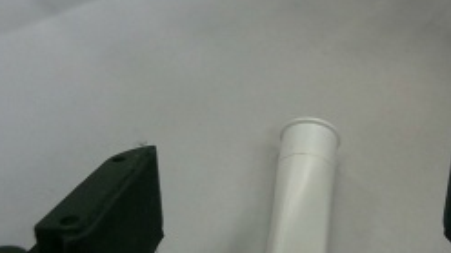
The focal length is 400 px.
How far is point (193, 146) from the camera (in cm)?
17.3
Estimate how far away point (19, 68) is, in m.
0.179
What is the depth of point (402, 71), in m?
0.240
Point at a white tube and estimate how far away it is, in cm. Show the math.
Location: (299, 244)
Edge pixels: (269, 236), (325, 242)
Size in the image = sqrt((325 - 269)^2 + (242 - 236)^2) = 56 px
True size ≈ 2.0 cm
Depth = focal length * true size / size in the image = 400 * 2.0 / 56 = 14.3 cm
